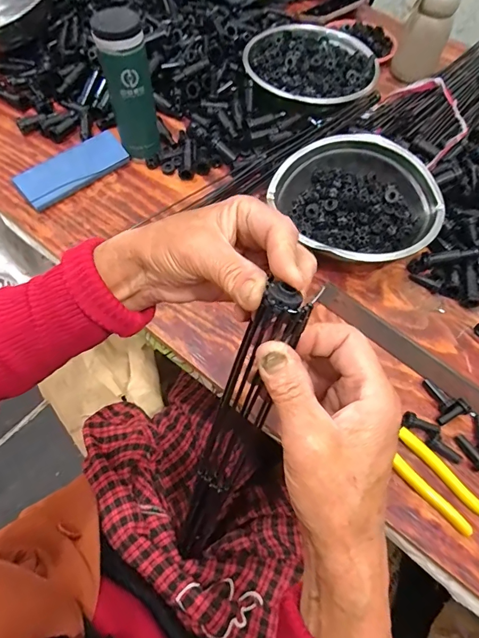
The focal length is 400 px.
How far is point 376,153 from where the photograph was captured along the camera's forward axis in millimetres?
535

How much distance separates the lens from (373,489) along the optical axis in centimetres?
19.9

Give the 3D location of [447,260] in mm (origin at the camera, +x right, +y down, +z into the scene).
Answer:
(275, -77, 525)

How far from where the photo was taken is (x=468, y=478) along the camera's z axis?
413 millimetres

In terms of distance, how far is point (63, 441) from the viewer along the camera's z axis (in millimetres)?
1174

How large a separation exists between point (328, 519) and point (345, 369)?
0.250ft

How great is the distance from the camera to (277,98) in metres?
0.64

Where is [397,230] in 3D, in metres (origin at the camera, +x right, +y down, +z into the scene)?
(0.209, -0.117, 0.528)

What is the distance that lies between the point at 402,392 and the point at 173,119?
56.6 centimetres

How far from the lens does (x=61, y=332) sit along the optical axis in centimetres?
30.6

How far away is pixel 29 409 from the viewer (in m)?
1.20

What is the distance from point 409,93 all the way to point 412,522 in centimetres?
68.1

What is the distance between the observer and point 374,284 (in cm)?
53.0

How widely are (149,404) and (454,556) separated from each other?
0.53 metres

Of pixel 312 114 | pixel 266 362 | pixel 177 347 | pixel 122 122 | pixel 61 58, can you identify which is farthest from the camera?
pixel 61 58

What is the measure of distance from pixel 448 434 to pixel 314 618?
28.7 centimetres

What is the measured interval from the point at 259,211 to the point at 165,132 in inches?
19.07

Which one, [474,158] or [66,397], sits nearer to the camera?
[474,158]

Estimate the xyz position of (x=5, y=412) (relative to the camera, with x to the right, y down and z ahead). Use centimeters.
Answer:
(-68.7, 27.4, 117.0)

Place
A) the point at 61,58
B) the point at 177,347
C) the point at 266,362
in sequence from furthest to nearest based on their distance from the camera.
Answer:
the point at 61,58, the point at 177,347, the point at 266,362

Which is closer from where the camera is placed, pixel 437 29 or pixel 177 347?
pixel 177 347

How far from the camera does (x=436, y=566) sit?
15.48 inches

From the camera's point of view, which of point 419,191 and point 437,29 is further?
point 437,29
